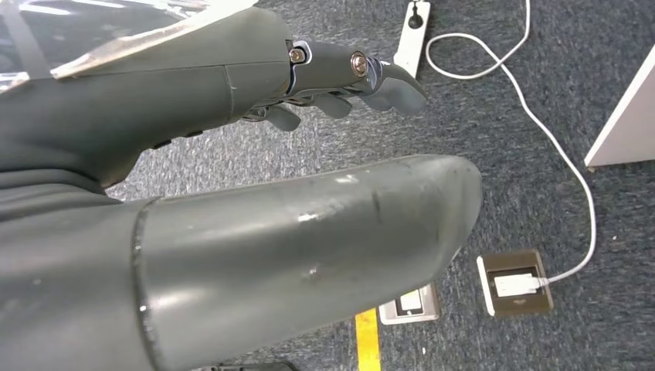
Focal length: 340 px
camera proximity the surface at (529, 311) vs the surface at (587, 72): the surface at (529, 311)
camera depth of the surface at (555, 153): 67 cm
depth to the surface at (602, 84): 70 cm
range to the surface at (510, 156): 68 cm
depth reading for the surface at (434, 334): 62 cm
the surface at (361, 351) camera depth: 63 cm
